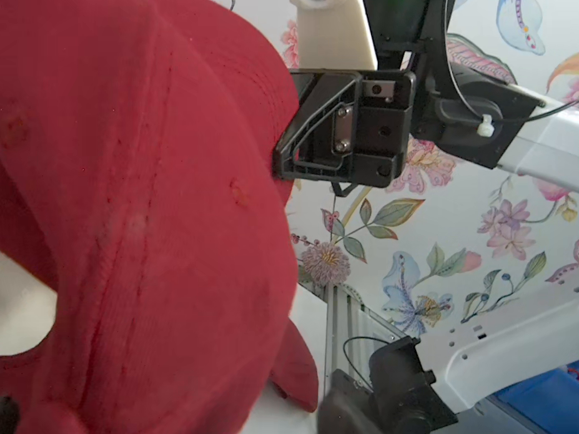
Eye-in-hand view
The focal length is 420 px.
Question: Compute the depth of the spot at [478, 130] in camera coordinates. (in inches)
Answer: 14.0 inches.

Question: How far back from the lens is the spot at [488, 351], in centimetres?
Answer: 50.5 centimetres.

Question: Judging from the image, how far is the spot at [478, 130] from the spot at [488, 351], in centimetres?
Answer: 24.3 centimetres.

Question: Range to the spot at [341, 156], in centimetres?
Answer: 28.0 centimetres.

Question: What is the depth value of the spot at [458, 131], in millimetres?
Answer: 357 millimetres.

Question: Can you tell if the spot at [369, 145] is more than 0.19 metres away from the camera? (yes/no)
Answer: Yes.

